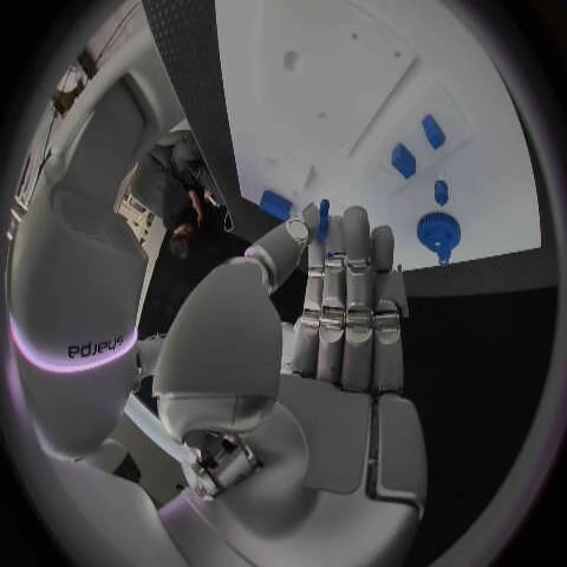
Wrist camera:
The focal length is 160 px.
Guess how far point 373,119 is from the lens. Measure in m.
0.098
Figure out whether point 406,275 or point 155,248 is nearer the camera.
point 406,275
please estimate depth for point 399,181
Measure in m.
0.133
Can you tell how far point 411,160 is from the camera? Measure in m.
0.099
how far away is point 357,168 from the camera in this shot
Measure in m.
0.152
Estimate the camera's range to point 411,208. Measure in m.
0.153
